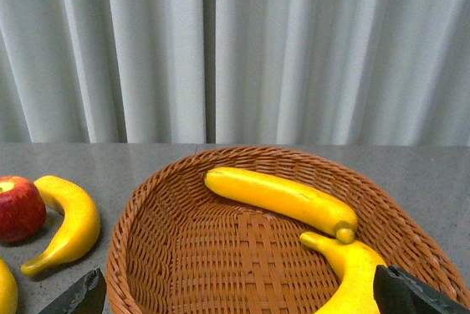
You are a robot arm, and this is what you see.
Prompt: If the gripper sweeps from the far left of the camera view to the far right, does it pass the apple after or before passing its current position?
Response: before

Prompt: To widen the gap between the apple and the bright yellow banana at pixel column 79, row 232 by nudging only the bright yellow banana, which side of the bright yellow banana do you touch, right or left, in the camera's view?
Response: left

